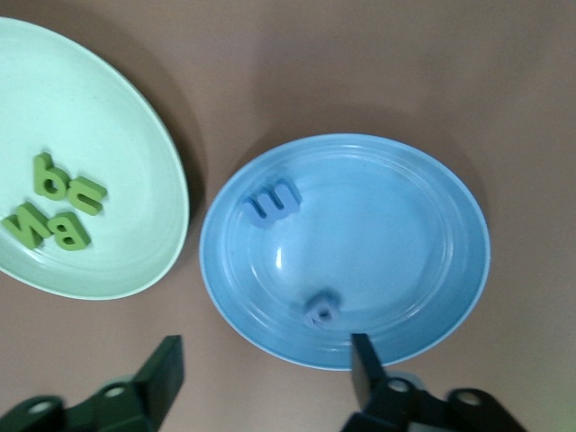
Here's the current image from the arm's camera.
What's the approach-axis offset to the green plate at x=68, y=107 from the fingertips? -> 3.2 inches
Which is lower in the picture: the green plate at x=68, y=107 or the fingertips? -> The fingertips
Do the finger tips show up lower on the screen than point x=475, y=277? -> Yes
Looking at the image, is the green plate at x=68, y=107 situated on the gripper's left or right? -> Left
